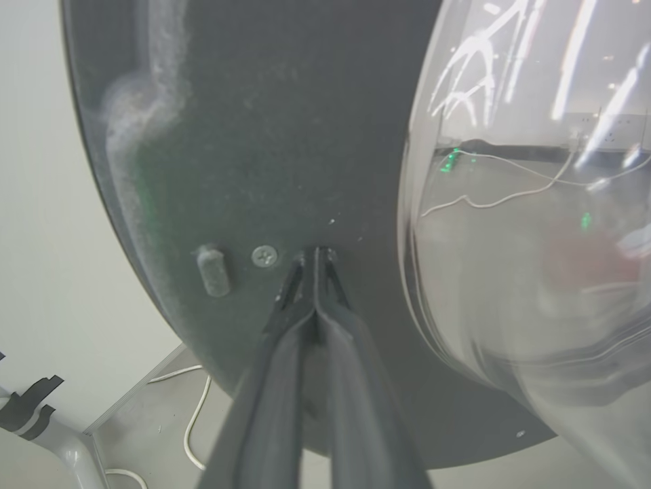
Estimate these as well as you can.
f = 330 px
Can you tell how far the surface at x=565, y=453 is from the camera?
(A) 0.274 m
(B) 0.453 m
(C) 0.749 m
B
depth from camera for the surface at x=30, y=83
(A) 0.221 m
(B) 0.364 m
B
Quick one: the surface at x=16, y=349 or the surface at x=8, y=77, which is farther out from the camera?
(A) the surface at x=16, y=349
(B) the surface at x=8, y=77
A
Which has the larger distance to the camera, the surface at x=13, y=150 or the surface at x=83, y=268?
(A) the surface at x=13, y=150
(B) the surface at x=83, y=268
B
distance from camera to the surface at x=121, y=293?
(A) 1.105 m
(B) 0.530 m
(C) 0.765 m
(D) 0.367 m
B
Estimate the real-world distance between the surface at x=8, y=77 and the surface at x=83, y=268.
(A) 0.255 m
(B) 0.474 m
A
